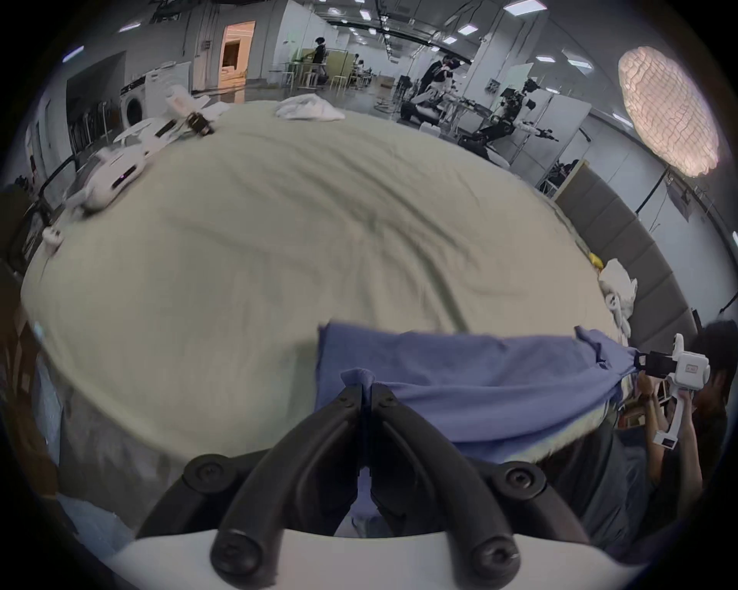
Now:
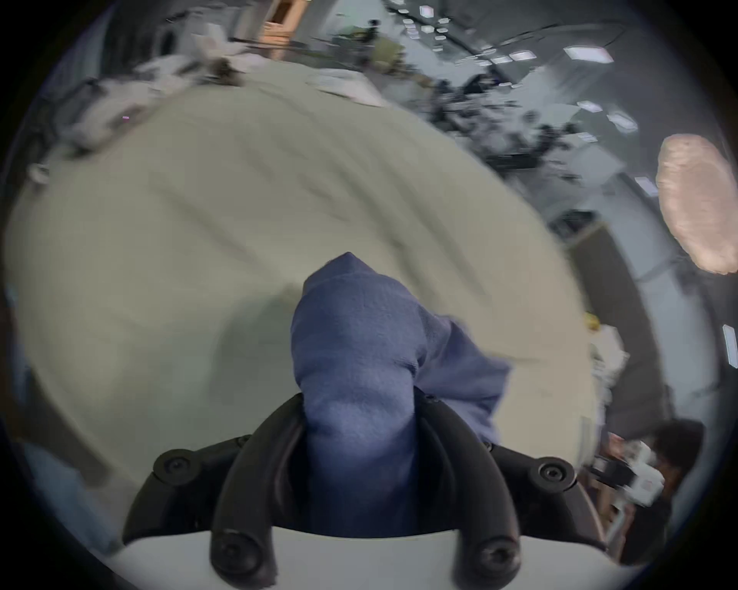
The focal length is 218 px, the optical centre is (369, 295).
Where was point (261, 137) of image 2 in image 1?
[242, 165]
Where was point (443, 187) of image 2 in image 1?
[408, 166]
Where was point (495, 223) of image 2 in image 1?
[468, 185]
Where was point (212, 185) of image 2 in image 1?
[212, 206]
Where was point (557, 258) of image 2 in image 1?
[547, 207]
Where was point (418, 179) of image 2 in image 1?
[382, 165]
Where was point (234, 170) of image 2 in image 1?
[226, 192]
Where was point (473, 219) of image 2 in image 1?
[443, 185]
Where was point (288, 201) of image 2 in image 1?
[273, 202]
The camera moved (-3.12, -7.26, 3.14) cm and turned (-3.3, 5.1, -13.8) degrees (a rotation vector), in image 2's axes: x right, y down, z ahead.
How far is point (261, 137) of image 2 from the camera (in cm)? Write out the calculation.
Same point in image 1: (242, 165)
Lens distortion: too large to triangulate
Depth by eye ≈ 25.3 cm
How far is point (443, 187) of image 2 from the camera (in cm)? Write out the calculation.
Same point in image 1: (408, 166)
Lens distortion: too large to triangulate
Depth by eye ≈ 41.3 cm
